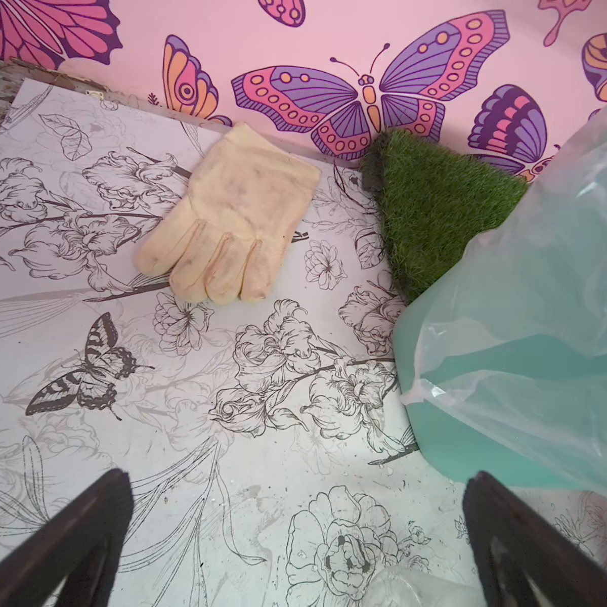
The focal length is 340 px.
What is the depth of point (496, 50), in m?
0.418
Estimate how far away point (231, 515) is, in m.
0.278
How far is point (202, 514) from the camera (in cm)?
27.1
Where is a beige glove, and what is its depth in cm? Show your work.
Position in the image: (226, 230)
Endpoints: (187, 192), (283, 256)
Span in pixels = sqrt((283 - 187)^2 + (256 - 192)^2) = 115 px
Actual span ≈ 12.6 cm
Distance from the camera = focal length * actual span / span in pixels = 340 * 12.6 / 115 = 37.3 cm
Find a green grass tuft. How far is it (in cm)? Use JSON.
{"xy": [445, 197], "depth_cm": 49.1}
